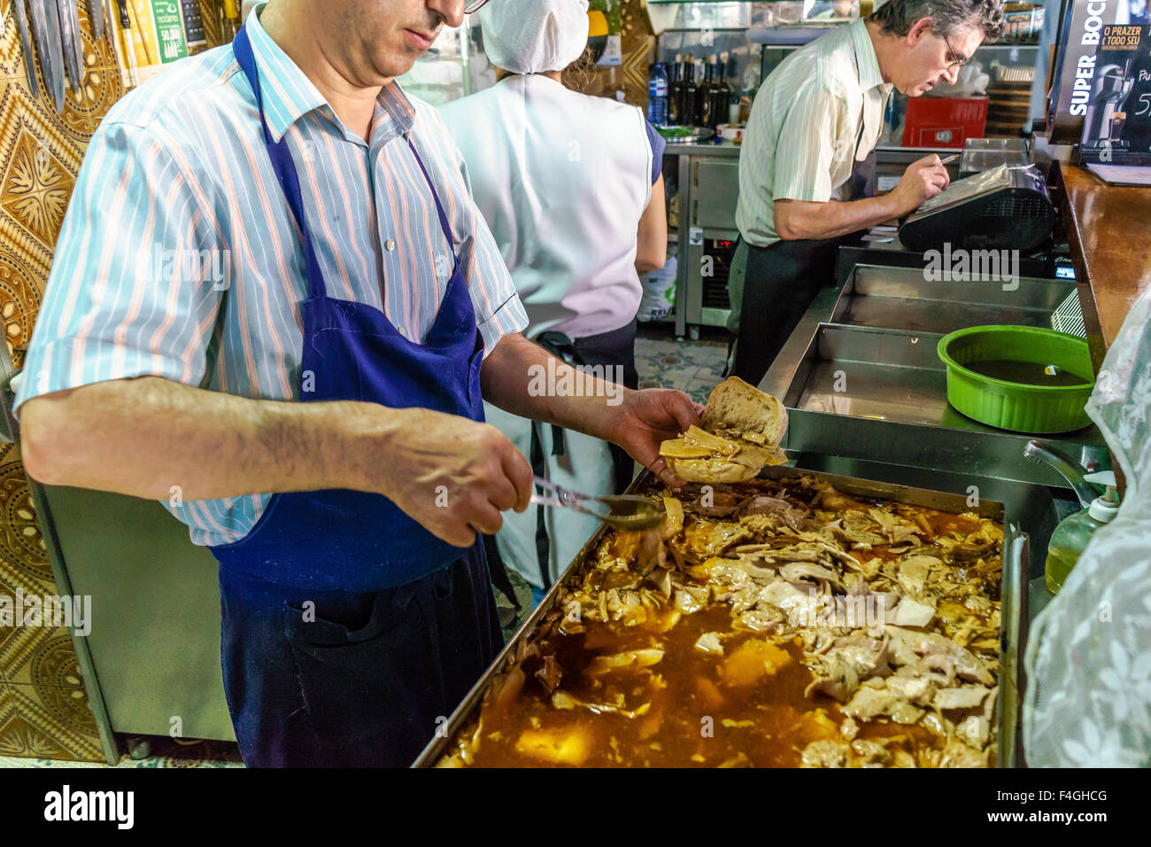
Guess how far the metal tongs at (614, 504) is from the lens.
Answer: Looks like 135.5 cm.
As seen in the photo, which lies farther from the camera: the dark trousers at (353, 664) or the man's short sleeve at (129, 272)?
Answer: Looks like the dark trousers.
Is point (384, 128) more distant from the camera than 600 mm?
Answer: Yes.
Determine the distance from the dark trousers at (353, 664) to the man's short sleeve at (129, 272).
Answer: Close to 54.5 cm.
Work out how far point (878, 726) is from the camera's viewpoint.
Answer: 112.1 cm or so.
